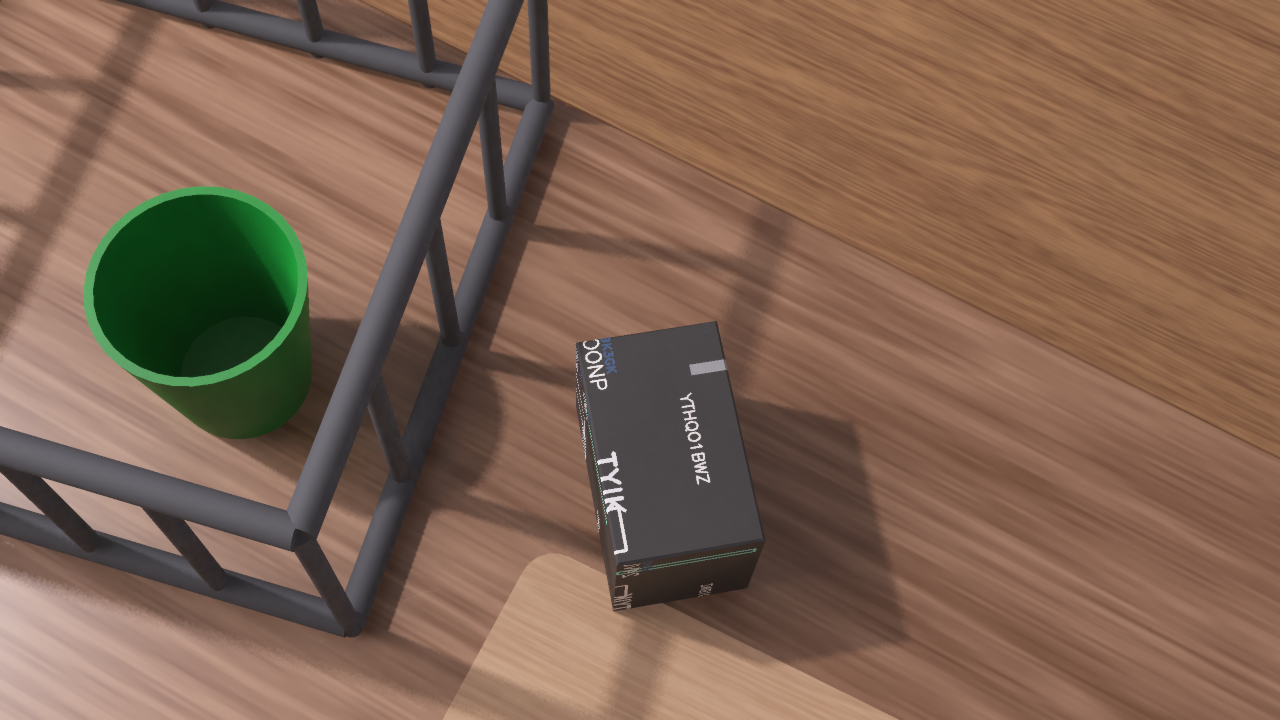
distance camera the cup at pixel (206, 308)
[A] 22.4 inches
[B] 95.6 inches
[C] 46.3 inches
A

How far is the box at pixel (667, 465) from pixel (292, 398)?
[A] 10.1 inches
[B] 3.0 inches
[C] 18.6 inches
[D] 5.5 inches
D

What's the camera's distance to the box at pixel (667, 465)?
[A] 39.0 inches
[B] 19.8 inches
B

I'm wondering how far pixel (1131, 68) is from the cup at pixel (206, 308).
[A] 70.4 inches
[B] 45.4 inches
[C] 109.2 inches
B

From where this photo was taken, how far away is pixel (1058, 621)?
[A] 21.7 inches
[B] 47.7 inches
A

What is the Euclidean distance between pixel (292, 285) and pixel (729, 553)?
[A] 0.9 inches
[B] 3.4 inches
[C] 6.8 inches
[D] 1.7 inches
C

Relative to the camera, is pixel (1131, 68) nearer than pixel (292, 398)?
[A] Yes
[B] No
B

